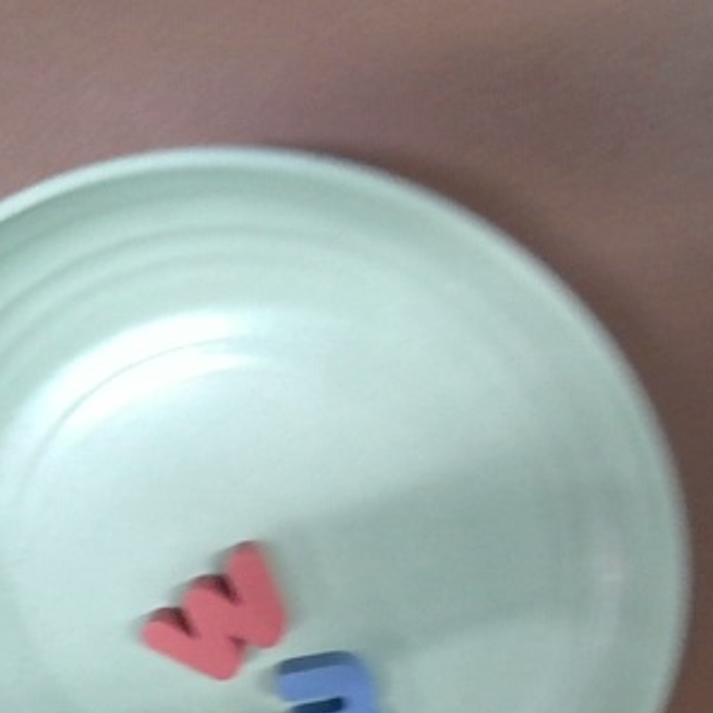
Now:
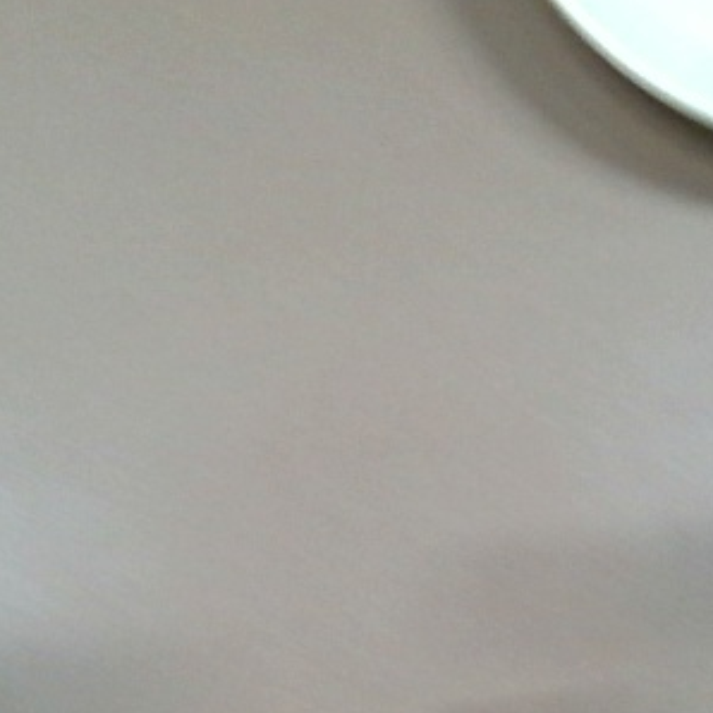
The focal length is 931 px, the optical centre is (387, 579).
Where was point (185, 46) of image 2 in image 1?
out of view
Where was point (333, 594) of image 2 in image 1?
out of view
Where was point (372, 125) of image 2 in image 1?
out of view
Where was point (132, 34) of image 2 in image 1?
out of view
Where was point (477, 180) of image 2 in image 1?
out of view
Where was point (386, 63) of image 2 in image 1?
out of view
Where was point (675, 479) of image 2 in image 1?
out of view
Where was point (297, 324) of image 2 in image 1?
out of view
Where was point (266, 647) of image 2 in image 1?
out of view
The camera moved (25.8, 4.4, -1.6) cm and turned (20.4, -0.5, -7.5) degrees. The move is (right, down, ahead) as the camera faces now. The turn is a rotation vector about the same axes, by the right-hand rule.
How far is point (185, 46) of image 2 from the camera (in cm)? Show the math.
Same point in image 1: out of view, so can't triangulate
Depth ≈ 23.5 cm
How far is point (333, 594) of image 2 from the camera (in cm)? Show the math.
Same point in image 1: out of view, so can't triangulate
Depth ≈ 23.9 cm
